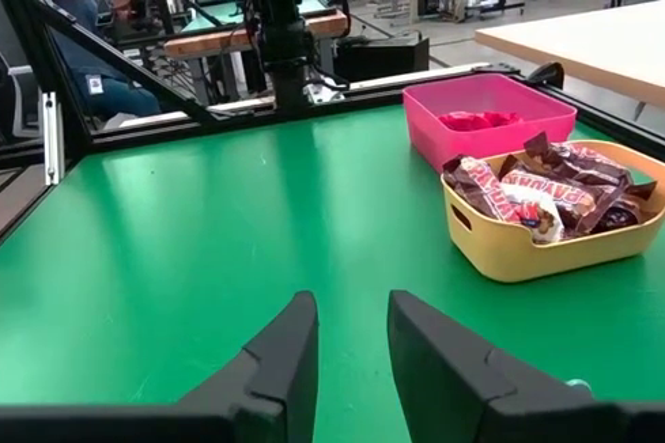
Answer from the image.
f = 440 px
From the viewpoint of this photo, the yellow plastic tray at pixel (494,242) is 30.3 centimetres away.
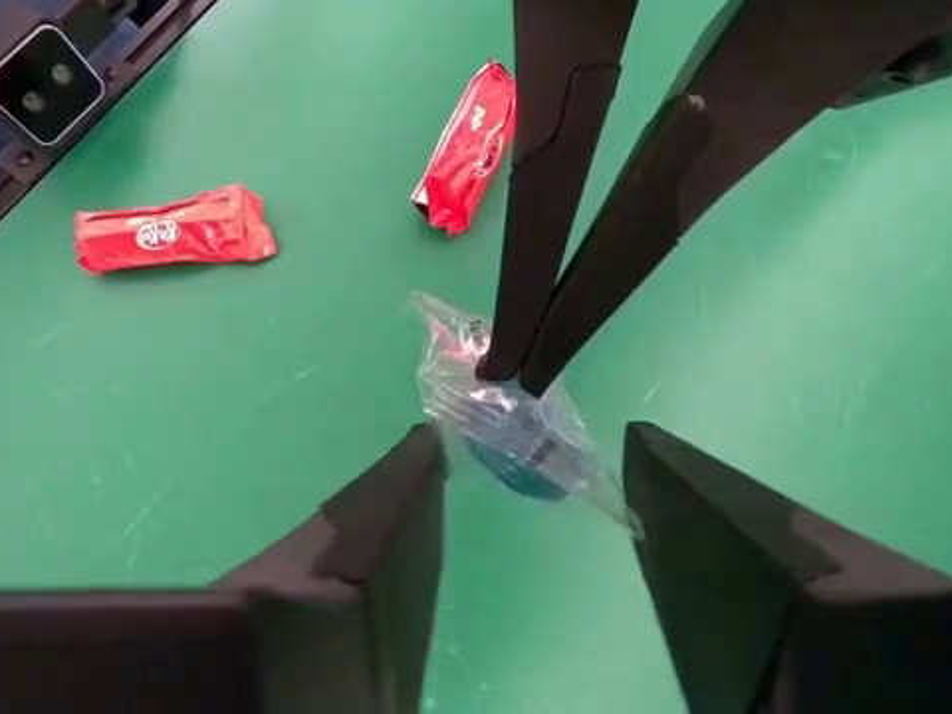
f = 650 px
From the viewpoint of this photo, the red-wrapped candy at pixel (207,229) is 28.4 centimetres away.
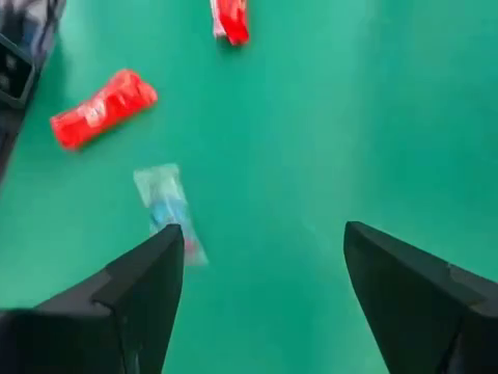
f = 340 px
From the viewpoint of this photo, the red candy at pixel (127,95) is 26.9 centimetres away.
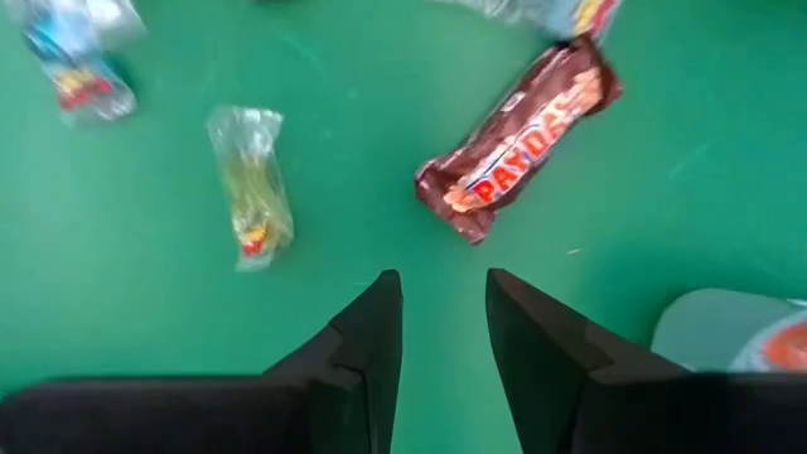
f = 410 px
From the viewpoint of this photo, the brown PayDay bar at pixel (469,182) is 17.1 centimetres away.
